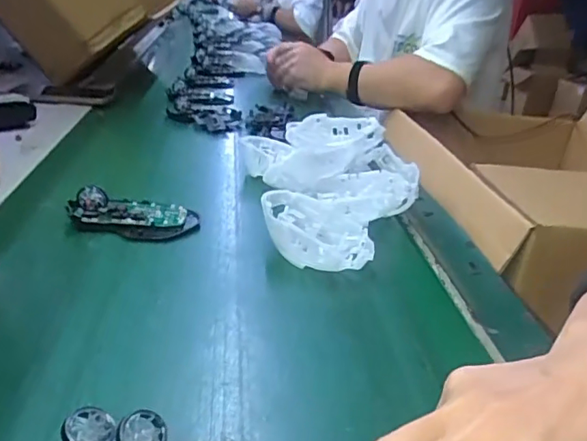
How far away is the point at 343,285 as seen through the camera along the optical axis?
0.441m

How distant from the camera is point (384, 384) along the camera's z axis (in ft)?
1.112

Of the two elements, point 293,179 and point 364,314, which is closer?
point 364,314

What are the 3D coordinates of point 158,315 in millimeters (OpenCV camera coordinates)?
(-97, 69, 389)

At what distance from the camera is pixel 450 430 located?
7.86 inches

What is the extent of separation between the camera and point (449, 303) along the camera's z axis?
444mm

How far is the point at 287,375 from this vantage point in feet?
1.109

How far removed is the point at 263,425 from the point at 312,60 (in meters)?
0.851

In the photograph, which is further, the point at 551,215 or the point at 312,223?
the point at 551,215

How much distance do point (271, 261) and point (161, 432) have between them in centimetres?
21.6

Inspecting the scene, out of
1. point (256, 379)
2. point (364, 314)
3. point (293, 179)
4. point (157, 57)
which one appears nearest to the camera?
point (256, 379)

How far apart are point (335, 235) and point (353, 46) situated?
3.834 ft

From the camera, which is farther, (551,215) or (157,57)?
(157,57)

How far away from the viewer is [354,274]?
1.468ft

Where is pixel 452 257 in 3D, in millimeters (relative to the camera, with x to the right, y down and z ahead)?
(151, 35, 493)

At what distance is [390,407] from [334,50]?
146.1cm

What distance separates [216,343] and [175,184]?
435 millimetres

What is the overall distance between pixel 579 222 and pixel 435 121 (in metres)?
0.322

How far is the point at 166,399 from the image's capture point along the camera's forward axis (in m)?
0.313

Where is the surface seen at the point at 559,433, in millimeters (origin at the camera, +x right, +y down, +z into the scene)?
(98, 78, 186)

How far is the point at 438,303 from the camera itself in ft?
1.452

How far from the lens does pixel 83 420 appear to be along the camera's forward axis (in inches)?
10.73

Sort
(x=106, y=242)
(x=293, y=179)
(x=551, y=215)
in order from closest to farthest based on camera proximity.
(x=106, y=242) < (x=293, y=179) < (x=551, y=215)
